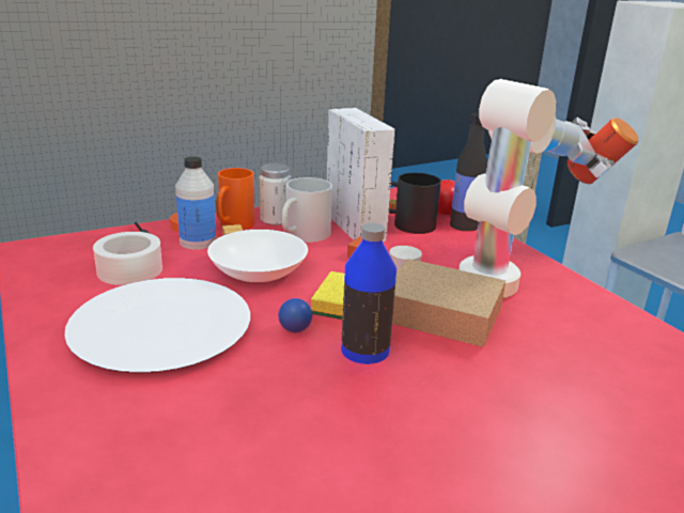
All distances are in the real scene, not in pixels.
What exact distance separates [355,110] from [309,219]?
0.241 m

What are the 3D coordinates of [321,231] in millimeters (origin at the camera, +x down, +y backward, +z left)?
(-48, -1208, 39)

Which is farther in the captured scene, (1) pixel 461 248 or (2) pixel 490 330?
(1) pixel 461 248

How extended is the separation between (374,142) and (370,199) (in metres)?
0.107

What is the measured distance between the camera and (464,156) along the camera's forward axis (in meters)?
1.234

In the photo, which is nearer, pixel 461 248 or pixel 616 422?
pixel 616 422

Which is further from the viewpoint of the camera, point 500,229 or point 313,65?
point 313,65

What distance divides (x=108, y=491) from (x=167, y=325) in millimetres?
307

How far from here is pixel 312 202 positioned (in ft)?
3.856

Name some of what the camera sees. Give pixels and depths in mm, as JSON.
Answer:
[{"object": "bowl", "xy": [258, 254], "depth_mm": 1131}, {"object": "bottle", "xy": [369, 299], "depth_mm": 814}, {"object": "can", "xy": [606, 146], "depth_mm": 1158}]

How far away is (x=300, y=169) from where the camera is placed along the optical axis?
168.4 centimetres

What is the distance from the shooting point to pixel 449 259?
116.5 cm

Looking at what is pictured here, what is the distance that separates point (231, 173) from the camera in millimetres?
1258

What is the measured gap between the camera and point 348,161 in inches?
46.90

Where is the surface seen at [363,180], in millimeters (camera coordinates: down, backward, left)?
(-138, -1149, -40)

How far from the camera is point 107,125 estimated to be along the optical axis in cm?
141.8

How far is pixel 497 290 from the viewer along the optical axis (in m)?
0.958

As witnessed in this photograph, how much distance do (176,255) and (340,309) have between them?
352 mm
